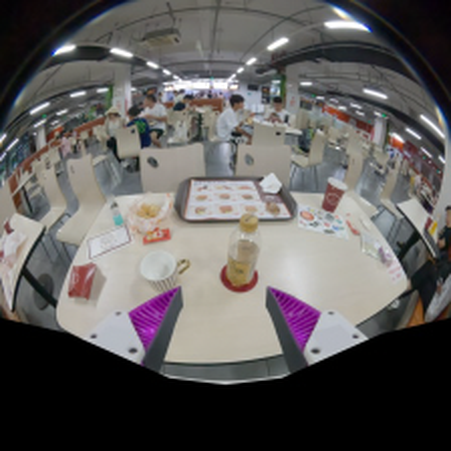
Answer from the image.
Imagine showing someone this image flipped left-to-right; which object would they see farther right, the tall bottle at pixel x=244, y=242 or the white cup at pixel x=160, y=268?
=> The white cup.
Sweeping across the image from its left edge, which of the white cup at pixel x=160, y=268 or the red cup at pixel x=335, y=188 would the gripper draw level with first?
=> The white cup.
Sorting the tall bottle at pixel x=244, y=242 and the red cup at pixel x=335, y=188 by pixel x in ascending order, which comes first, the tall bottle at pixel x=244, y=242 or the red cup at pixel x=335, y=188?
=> The tall bottle.
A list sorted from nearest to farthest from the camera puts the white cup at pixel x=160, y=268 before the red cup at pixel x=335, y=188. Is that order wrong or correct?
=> Correct.
